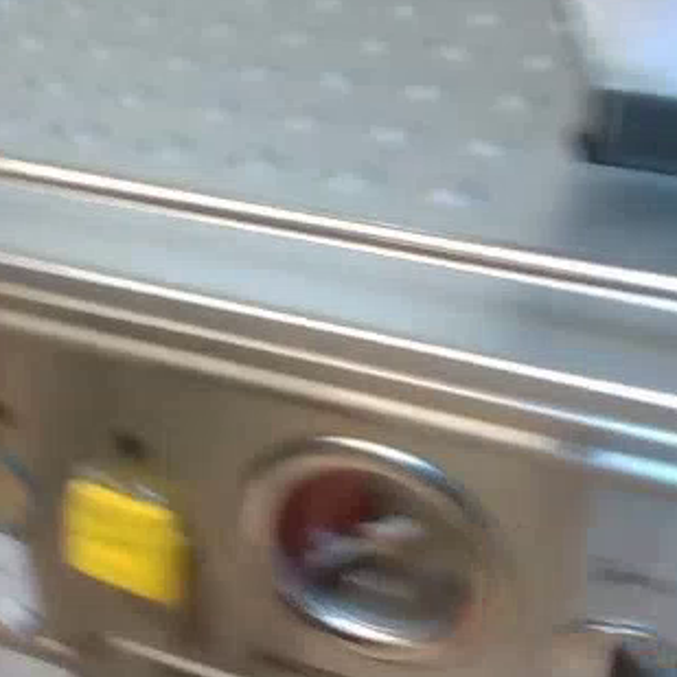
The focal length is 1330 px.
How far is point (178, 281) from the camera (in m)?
0.219
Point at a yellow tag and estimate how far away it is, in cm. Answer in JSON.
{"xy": [128, 544], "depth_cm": 23.8}
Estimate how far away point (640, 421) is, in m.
0.191
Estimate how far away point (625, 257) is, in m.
0.215
